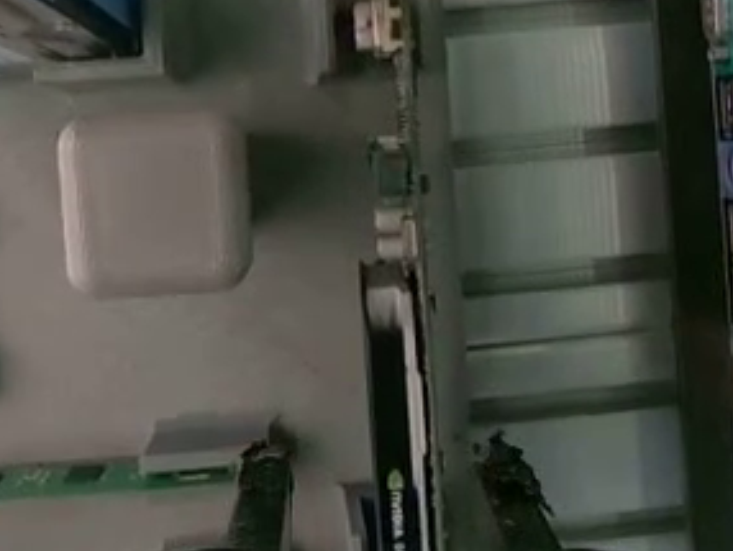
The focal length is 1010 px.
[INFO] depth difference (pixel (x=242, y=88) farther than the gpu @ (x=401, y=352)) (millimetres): 65
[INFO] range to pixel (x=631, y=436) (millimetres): 317
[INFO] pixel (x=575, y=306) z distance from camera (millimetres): 312
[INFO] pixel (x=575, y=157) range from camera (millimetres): 307
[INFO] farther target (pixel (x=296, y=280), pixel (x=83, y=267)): pixel (x=296, y=280)
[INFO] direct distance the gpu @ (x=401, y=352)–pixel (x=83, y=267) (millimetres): 89
